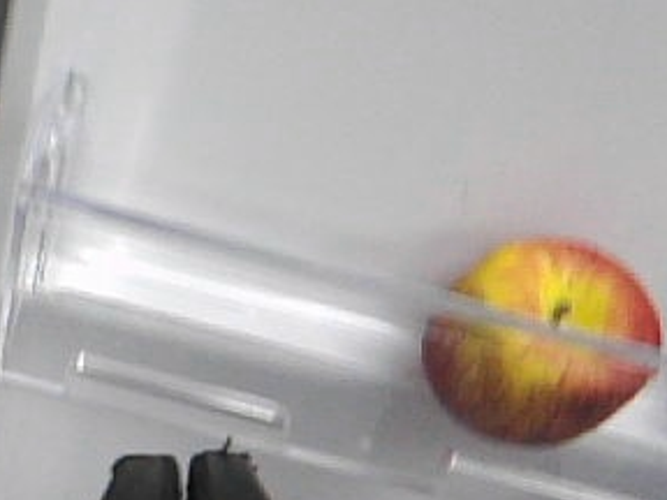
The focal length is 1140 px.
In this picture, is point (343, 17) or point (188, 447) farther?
point (188, 447)

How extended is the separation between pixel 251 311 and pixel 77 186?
0.276ft

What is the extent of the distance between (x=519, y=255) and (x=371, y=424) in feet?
0.260

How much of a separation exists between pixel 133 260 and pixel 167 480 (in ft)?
1.106

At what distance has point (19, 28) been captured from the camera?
34.7 centimetres

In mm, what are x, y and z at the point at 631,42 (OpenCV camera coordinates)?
(95, -67, 390)

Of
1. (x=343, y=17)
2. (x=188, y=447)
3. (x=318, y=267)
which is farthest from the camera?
(x=188, y=447)

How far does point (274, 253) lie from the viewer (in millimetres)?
438

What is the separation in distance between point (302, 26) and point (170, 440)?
0.676 ft

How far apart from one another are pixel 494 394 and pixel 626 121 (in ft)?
0.337

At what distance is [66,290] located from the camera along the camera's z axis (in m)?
0.420

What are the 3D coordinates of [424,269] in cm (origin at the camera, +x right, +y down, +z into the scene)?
(3.4, 0.8, 44.4)

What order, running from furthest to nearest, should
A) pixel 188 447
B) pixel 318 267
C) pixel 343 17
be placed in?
pixel 188 447, pixel 318 267, pixel 343 17

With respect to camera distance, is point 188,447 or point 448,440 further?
point 188,447

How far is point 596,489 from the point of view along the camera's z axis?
0.431 meters

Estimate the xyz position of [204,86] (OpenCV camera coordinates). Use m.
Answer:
(-0.044, -0.057, 0.398)

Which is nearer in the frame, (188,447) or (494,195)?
(494,195)

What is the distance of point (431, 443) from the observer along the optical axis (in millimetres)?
420

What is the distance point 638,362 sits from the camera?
391 millimetres

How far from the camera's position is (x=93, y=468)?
0.515m

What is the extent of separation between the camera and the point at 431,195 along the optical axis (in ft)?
1.395

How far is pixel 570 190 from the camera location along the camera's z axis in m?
0.422

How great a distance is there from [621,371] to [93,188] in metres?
0.192
